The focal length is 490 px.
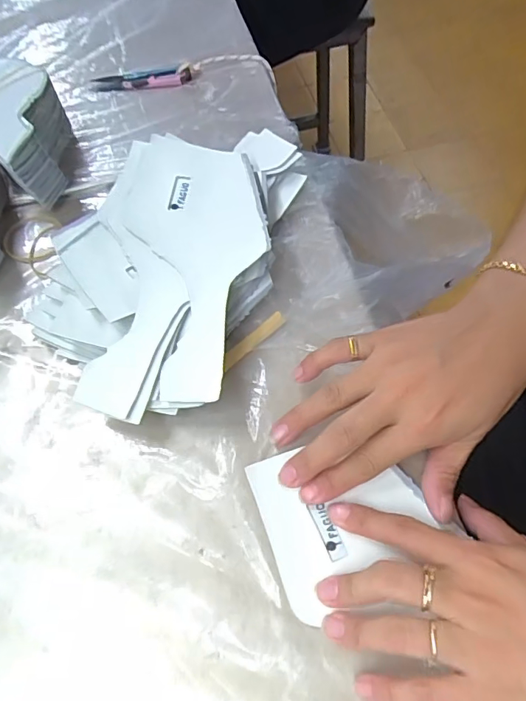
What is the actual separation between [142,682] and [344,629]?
110 millimetres

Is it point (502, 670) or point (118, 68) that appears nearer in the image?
point (502, 670)

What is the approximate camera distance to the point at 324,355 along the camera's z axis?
0.311m

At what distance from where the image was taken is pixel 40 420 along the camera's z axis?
324mm

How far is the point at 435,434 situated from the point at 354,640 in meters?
0.116

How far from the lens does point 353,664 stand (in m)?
0.255

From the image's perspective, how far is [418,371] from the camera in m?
0.277

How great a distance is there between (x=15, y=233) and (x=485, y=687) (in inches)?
17.11

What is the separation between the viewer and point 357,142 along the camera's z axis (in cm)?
109.9

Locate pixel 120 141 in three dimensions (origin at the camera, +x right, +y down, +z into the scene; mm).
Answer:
(-131, -192, 453)

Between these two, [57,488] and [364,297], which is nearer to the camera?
[57,488]

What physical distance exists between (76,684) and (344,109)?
1.653 m

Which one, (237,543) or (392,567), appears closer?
(392,567)

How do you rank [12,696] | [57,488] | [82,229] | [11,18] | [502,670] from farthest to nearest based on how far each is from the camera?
[11,18] → [82,229] → [57,488] → [12,696] → [502,670]

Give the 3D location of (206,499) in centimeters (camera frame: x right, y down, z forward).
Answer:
(-3.5, 9.1, 29.9)

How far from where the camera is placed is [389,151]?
1.458m

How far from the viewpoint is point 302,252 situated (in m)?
0.384

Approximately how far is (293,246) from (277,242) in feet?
0.043

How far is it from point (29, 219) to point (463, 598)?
41.2cm

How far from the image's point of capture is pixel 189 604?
0.272m

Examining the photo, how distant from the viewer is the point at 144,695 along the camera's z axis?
25.2 centimetres

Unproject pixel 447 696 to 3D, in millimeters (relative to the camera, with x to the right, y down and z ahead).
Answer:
(84, 157, 221)

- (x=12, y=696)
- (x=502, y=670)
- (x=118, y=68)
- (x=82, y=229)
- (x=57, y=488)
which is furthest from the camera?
(x=118, y=68)
